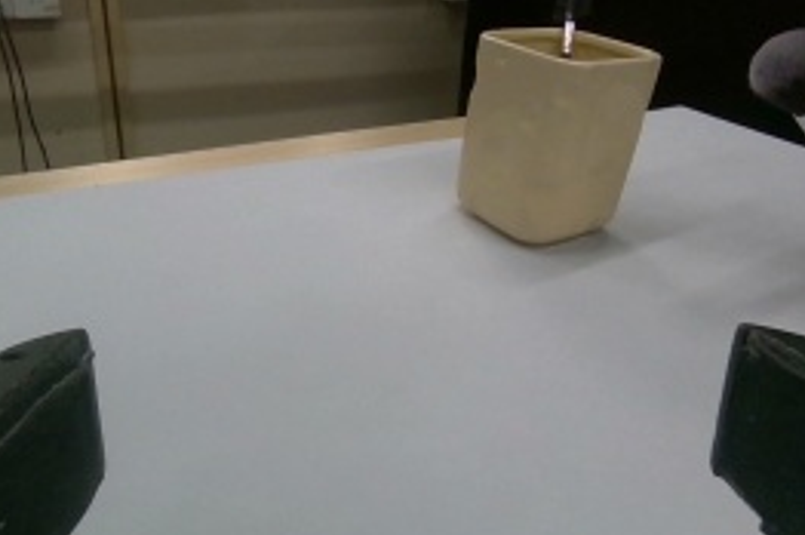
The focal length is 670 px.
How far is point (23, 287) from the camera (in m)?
0.33
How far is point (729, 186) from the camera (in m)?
0.51
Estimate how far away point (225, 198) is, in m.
0.43
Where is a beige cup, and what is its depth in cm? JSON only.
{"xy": [554, 109], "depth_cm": 35.0}
